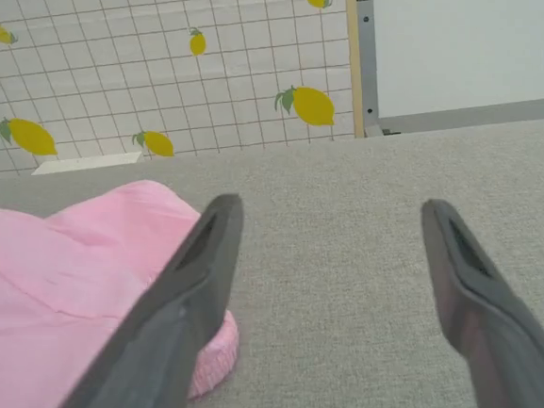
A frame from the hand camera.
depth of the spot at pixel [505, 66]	1027 millimetres
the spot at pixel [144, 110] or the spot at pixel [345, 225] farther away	the spot at pixel [144, 110]
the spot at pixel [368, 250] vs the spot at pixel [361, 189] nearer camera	the spot at pixel [368, 250]
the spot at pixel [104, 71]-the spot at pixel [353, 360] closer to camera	the spot at pixel [353, 360]
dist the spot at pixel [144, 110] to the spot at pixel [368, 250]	767 millimetres
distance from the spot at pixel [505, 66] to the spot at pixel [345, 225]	931 millimetres
